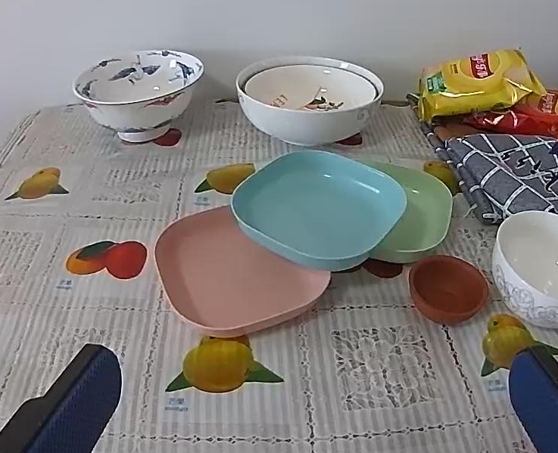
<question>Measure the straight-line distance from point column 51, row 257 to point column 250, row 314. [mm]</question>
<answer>221 mm</answer>
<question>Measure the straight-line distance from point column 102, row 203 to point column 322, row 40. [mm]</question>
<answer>414 mm</answer>
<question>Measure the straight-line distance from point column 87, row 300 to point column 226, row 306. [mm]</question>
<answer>130 mm</answer>
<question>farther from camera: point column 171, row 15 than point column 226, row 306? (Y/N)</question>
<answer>Y</answer>
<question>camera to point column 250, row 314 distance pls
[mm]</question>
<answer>382 mm</answer>
